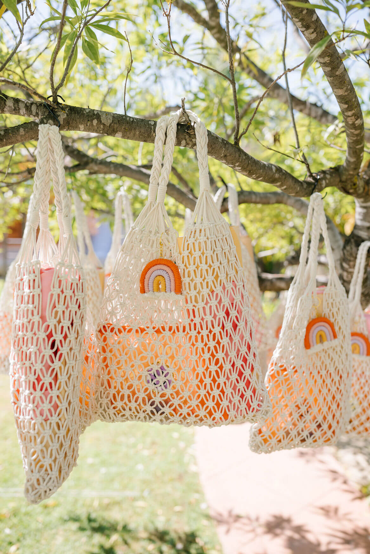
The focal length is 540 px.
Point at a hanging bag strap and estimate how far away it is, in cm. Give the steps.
Position in the image: (62, 198)
Opposite edges: (52, 125), (70, 262)
Span in the image = sqrt((70 - 52)**2 + (262 - 125)**2) = 138 px
Real span ~ 20.9 cm
Depth = focal length * real span / span in the image = 540 * 20.9 / 138 = 81.8 cm
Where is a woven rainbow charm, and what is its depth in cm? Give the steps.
Position in the image: (160, 277)
Opposite edges: (139, 277), (180, 277)
Span in the image = 180 - 139 = 41 px
Real span ~ 6.5 cm
Depth = focal length * real span / span in the image = 540 * 6.5 / 41 = 85.6 cm
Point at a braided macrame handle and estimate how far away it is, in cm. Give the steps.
Position in the image: (39, 206)
Opposite edges: (37, 256), (45, 124)
Span in the image = sqrt((45 - 37)**2 + (256 - 124)**2) = 132 px
Real span ~ 20.3 cm
Depth = focal length * real span / span in the image = 540 * 20.3 / 132 = 83.0 cm
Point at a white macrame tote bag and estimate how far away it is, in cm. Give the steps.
Position in the image: (48, 333)
Opposite edges: (46, 496), (48, 125)
Span in the image = sqrt((48 - 46)**2 + (496 - 125)**2) = 371 px
Real span ~ 55.4 cm
Depth = focal length * real span / span in the image = 540 * 55.4 / 371 = 80.6 cm
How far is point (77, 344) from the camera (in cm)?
82.7
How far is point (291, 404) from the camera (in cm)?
100.3
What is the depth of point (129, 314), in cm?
88.2
